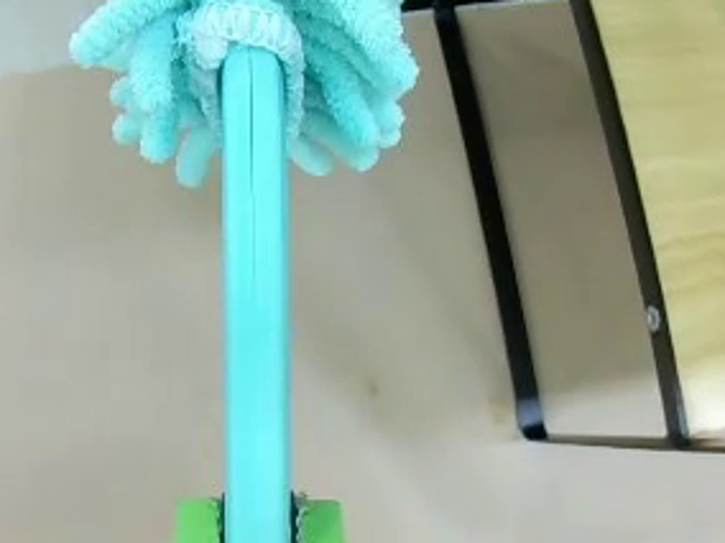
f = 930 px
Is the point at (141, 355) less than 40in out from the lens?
Yes

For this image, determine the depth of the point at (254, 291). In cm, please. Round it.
13

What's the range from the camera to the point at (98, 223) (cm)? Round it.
40

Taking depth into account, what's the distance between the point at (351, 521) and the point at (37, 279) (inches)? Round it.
7

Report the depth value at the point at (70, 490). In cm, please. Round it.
38

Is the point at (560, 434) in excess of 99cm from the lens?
No

